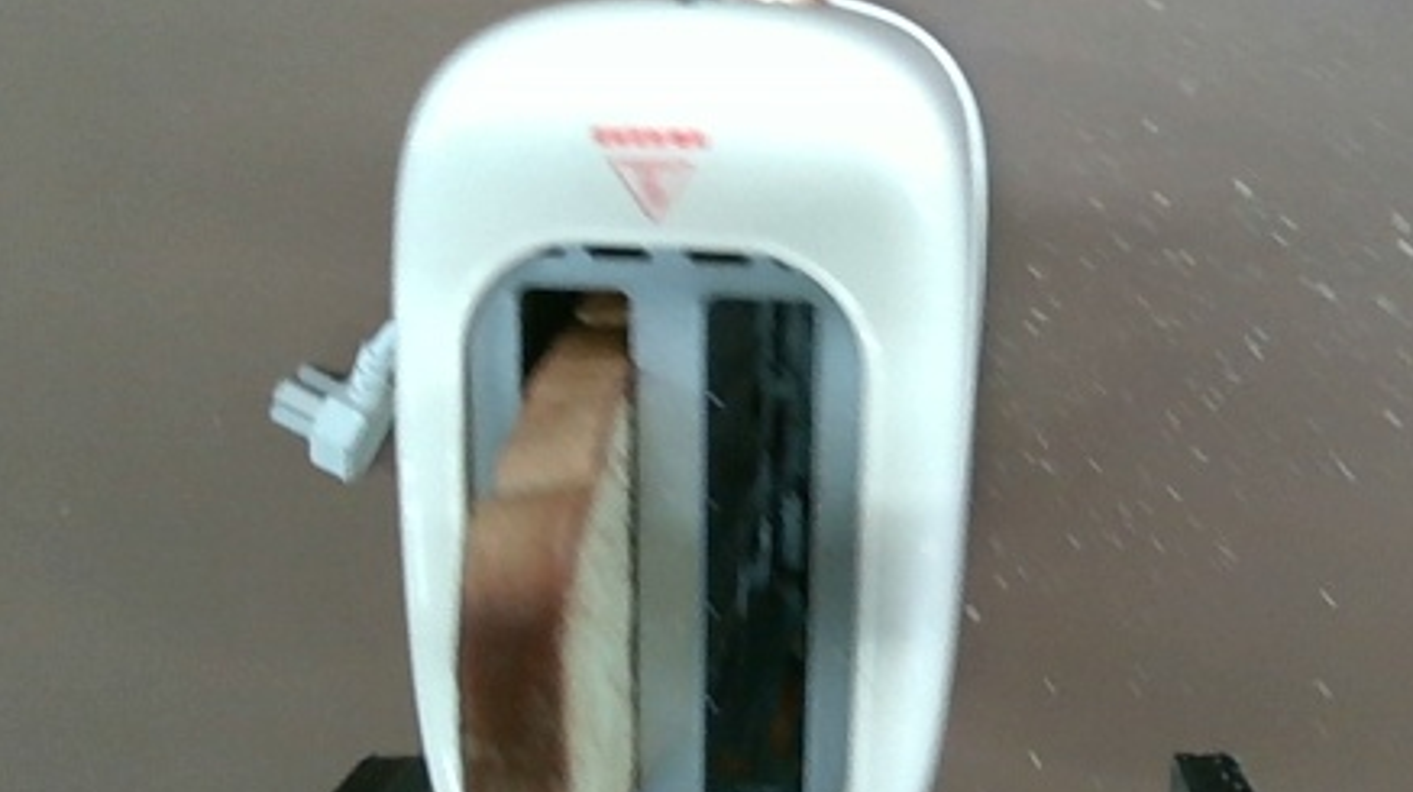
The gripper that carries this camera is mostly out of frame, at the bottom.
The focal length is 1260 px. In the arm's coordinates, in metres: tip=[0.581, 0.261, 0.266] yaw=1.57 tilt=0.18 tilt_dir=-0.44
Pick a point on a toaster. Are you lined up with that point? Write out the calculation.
Toaster: pixel (687, 460)
Spot straight below the gripper: (876, 466)
Offset right in the picture ≈ -0.043 m
Offset up in the picture ≈ -0.001 m
Picture right, in the arm's axes = (cos(yaw), sin(yaw)) = (cos(1.57), sin(1.57)) = (0.001, 1.000)
Picture up, in the arm's axes = (-sin(yaw), cos(yaw)) = (-1.000, 0.001)
Move = offset right × picture right + offset up × picture up = -0.043 × (0.001, 1.000) + (-0.001) × (-1.000, 0.001) = (0.001, -0.043) m
Target = tip + move = (0.581, 0.261) + (0.001, -0.043) = (0.582, 0.218) m
Distance to move = √(0.001² + (-0.043)²) = 0.043 m
Lined up (within 0.02 m)? 0.043 ≥ 0.02, so no
